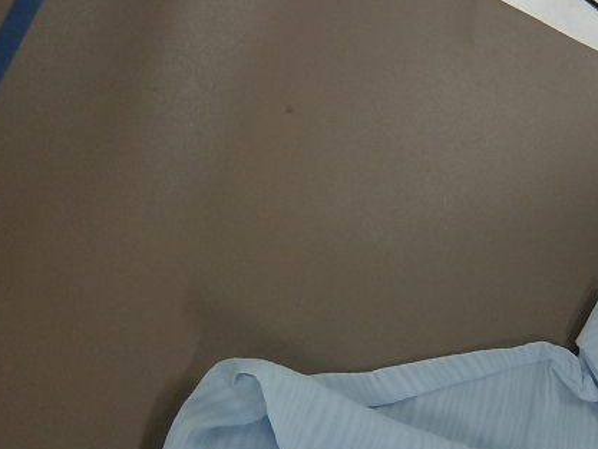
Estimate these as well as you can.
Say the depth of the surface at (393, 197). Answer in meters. Its depth is about 0.320 m.
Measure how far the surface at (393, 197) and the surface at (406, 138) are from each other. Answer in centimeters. My estimate is 3.2 cm.
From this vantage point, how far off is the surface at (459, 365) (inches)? Depth: 12.2 in.
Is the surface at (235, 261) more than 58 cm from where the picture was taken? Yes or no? No.
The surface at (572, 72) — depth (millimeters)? Approximately 370 mm.
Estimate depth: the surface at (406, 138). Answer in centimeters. The camera is 32.8 cm from the surface at (406, 138).
